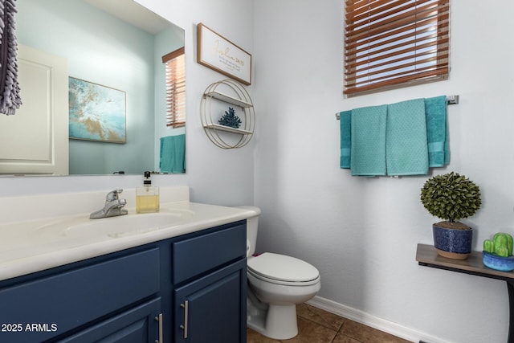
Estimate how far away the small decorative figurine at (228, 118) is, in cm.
185.2
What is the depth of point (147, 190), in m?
1.195
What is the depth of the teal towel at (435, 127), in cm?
136.5
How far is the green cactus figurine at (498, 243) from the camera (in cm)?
112.9
